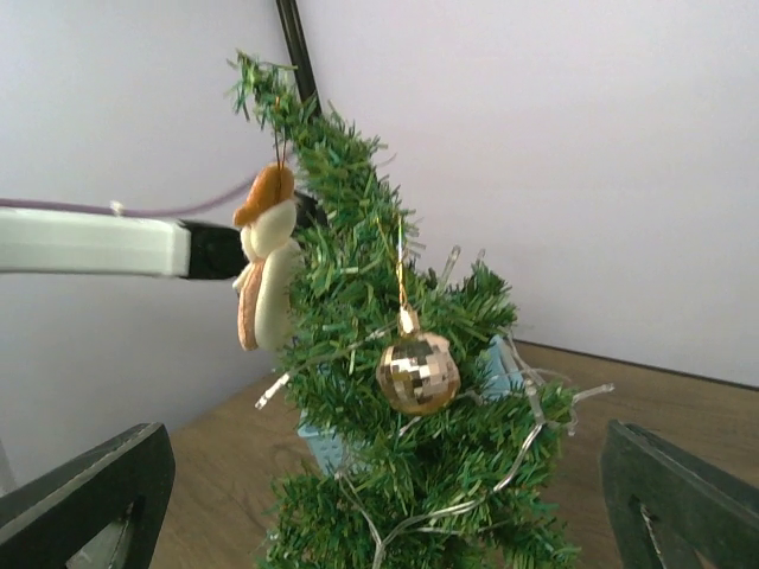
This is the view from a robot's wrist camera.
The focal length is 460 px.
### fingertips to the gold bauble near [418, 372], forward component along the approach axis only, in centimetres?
That'd be 9.0 centimetres.

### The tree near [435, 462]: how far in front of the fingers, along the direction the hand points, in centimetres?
Something like 11.4 centimetres.

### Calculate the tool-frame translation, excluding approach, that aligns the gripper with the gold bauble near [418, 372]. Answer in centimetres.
It's 1.4 centimetres to the right and 4.5 centimetres down.

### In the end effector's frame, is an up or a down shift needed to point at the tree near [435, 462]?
For pointing at the tree near [435, 462], the required vertical shift in the gripper frame is down.

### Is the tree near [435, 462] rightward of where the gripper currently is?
Yes.

